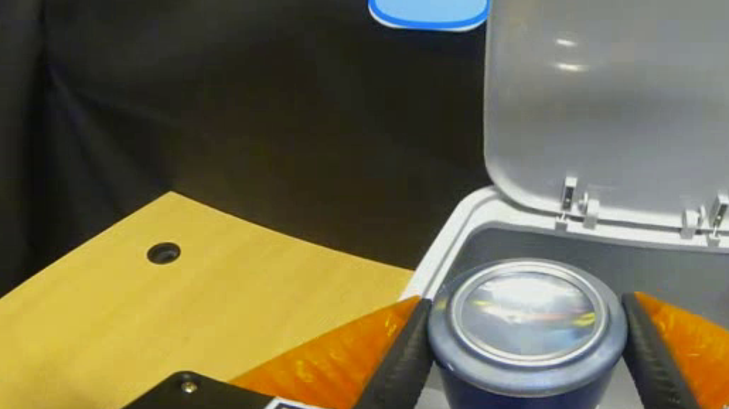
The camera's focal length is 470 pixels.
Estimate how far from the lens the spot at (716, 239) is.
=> 18.7 cm
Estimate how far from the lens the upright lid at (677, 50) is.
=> 14.7 cm
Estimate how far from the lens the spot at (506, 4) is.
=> 17.3 cm
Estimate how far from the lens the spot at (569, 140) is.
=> 20.6 cm
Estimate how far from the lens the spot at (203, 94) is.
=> 57.3 cm
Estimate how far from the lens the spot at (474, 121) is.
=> 41.1 cm
